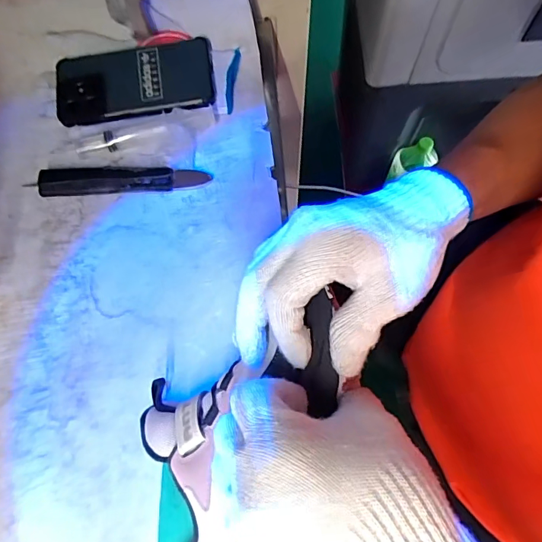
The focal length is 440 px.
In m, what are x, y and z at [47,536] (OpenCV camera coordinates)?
(-0.172, 0.204, 0.335)

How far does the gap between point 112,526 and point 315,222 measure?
0.280m

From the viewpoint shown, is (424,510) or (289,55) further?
(289,55)

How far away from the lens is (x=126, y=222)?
43.1cm

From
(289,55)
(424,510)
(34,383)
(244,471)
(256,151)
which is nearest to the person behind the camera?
(424,510)

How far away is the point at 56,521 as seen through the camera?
1.110 ft

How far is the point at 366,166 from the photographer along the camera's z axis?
3.378 ft

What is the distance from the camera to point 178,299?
1.326 feet

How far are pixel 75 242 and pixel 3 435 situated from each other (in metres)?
0.178

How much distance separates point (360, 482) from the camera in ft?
0.702

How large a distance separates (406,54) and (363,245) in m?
0.575

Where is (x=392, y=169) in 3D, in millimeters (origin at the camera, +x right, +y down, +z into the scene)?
(279, -233, 1034)

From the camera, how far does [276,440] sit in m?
0.225

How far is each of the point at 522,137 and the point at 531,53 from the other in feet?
1.755

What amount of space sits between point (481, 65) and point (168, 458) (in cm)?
76.3

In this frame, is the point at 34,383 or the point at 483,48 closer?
the point at 34,383

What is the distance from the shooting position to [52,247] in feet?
1.379

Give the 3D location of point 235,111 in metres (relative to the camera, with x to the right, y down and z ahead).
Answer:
(-0.038, -0.169, 0.470)

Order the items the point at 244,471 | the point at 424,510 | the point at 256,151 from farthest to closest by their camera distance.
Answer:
the point at 256,151
the point at 244,471
the point at 424,510

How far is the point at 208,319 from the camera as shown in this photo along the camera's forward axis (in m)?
0.395

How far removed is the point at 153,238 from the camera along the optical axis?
1.394 ft

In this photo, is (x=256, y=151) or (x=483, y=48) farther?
(x=483, y=48)

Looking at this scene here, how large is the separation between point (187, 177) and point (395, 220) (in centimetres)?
23.6
